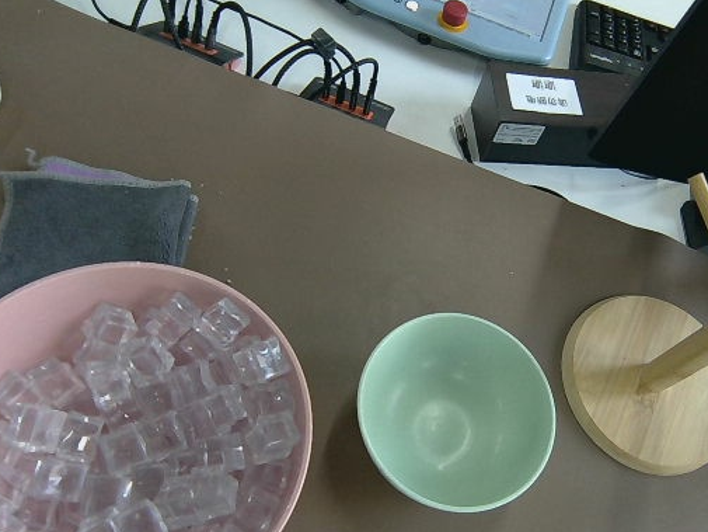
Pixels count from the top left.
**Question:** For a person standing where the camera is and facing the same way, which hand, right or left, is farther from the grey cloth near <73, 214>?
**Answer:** Right.

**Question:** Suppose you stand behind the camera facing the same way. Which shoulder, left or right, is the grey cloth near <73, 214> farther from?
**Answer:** Right.

